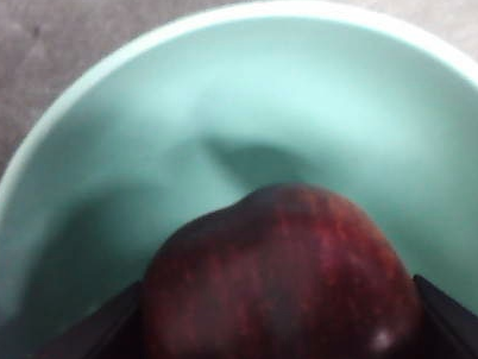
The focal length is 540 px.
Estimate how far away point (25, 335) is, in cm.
11.6
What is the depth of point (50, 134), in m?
0.109
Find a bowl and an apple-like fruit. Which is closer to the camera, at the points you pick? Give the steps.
Bowl: at (233, 99), depth: about 14.2 cm
Apple-like fruit: at (281, 303), depth: about 9.5 cm
Compare the depths: 9.5 < 14.2
Closer to the camera: apple-like fruit
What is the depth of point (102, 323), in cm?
10.1
